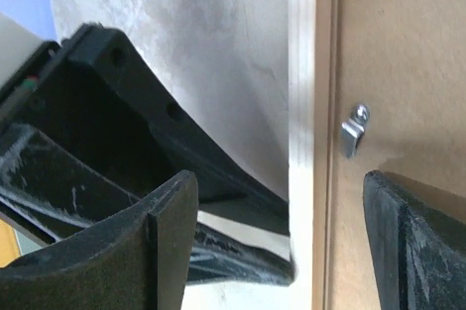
Figure out the distance from the fingertips to the clip at pixel (x=353, y=129). Measure in centimeters.
3.1
